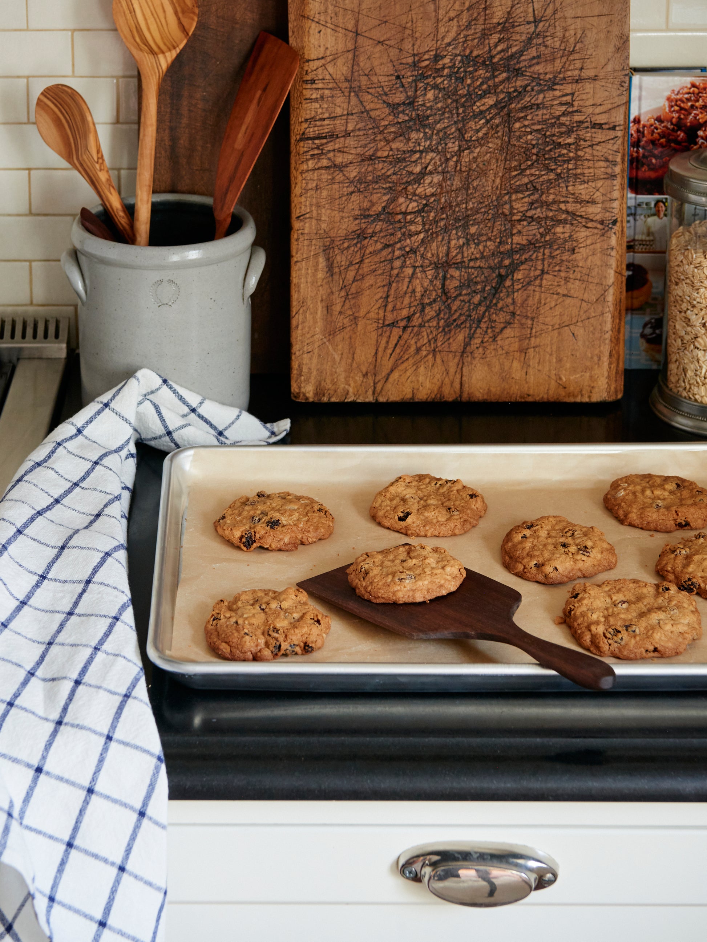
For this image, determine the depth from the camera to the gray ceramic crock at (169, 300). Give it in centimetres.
approximately 113.5 cm
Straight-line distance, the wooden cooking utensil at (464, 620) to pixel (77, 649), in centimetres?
approximately 25.1 cm
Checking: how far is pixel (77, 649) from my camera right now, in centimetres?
approximately 90.0 cm
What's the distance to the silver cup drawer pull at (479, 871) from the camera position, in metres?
approximately 0.878 m
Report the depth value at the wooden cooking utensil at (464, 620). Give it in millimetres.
approximately 933 mm
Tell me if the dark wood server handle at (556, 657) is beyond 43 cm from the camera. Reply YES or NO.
YES
